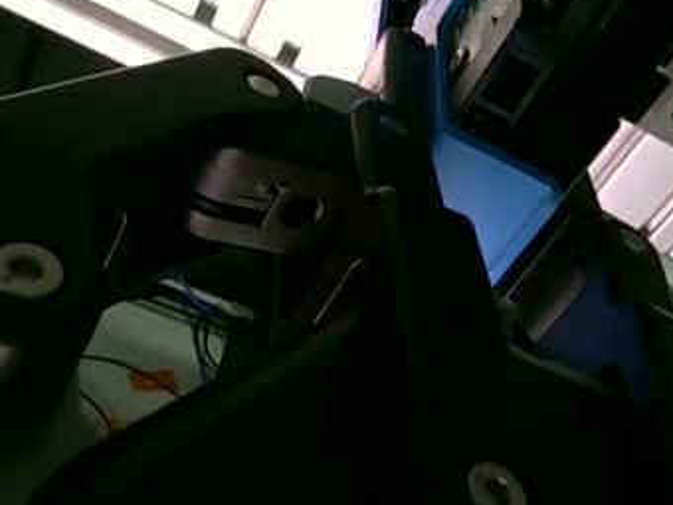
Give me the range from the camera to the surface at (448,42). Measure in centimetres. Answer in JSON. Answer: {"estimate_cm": 14.9}
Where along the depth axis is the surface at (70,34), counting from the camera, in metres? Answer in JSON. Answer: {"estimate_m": 0.354}
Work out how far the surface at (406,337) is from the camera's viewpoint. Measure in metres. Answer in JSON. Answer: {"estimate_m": 0.078}
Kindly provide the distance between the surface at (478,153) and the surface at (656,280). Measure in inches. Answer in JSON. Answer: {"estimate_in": 1.3}
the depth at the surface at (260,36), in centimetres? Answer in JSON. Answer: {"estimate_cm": 34.6}
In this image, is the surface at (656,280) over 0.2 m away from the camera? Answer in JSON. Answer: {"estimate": false}
